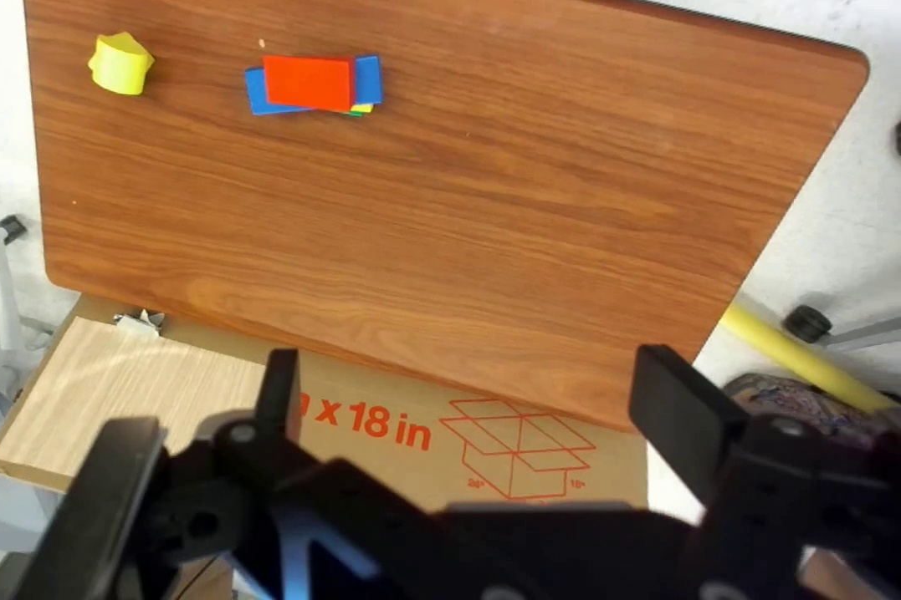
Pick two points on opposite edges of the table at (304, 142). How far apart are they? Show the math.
Actual span ~ 59.7 cm
Edges: (31, 81), (764, 245)
Span in pixels = sqrt((764 - 31)**2 + (245 - 81)**2) = 751 px
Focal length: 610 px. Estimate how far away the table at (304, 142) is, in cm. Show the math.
Distance from the camera = focal length * actual span / span in pixels = 610 * 59.7 / 751 = 48.5 cm
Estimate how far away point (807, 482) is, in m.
0.095
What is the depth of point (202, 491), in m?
0.110
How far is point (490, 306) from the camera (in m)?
0.534
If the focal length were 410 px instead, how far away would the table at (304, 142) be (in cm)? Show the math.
Distance from the camera = focal length * actual span / span in pixels = 410 * 59.7 / 751 = 32.6 cm
